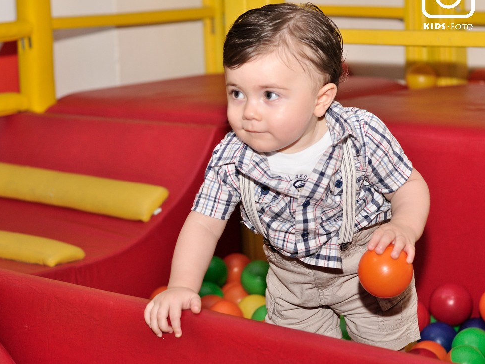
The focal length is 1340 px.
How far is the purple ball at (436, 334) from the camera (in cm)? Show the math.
Opposite edges: (420, 331), (451, 345)
Physical span ≈ 4.8 cm
Span in pixels = √((451 - 420)² + (345 - 331)²) = 34 px
Depth = focal length · physical span / span in pixels = 1340 · 4.8 / 34 = 189.2 cm
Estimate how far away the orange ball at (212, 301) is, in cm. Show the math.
Opposite edges: (201, 299), (222, 298)
Physical span ≈ 3.3 cm
Span in pixels = √((222 - 201)² + (299 - 298)²) = 21 px
Depth = focal length · physical span / span in pixels = 1340 · 3.3 / 21 = 210.6 cm
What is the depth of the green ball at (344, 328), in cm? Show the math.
Opposite edges: (341, 316), (348, 340)
Physical span ≈ 3.6 cm
Span in pixels = √((348 - 341)² + (340 - 316)²) = 25 px
Depth = focal length · physical span / span in pixels = 1340 · 3.6 / 25 = 193.0 cm
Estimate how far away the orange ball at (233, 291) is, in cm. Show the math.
Opposite edges: (226, 284), (241, 300)
Physical span ≈ 3.6 cm
Span in pixels = √((241 - 226)² + (300 - 284)²) = 22 px
Depth = focal length · physical span / span in pixels = 1340 · 3.6 / 22 = 219.3 cm
